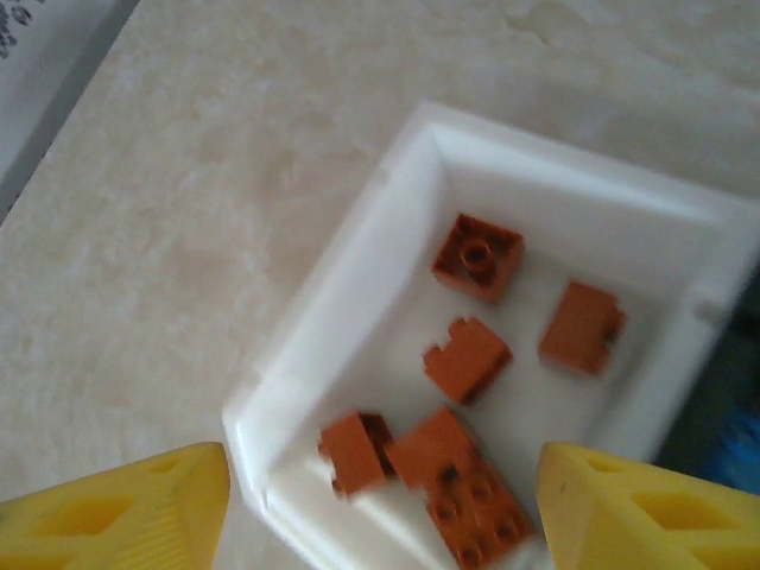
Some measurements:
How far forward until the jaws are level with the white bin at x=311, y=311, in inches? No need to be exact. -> 3 in
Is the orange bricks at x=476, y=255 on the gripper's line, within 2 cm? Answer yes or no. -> no
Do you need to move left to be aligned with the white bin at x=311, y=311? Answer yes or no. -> yes
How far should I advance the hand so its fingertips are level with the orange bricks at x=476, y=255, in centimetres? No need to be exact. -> 13 cm
